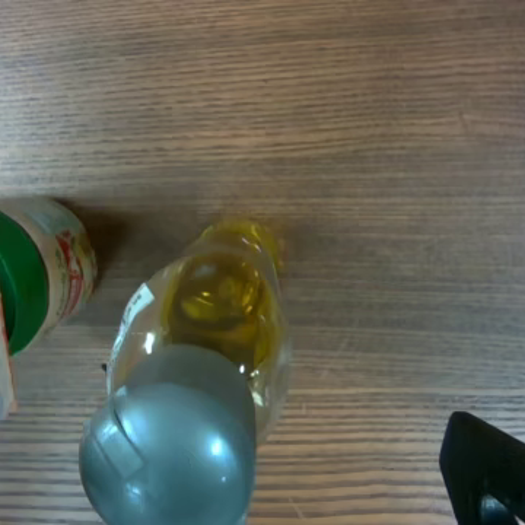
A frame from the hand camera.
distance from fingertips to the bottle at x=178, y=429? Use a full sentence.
The distance separating the bottle at x=178, y=429 from the fingertips is 21mm.
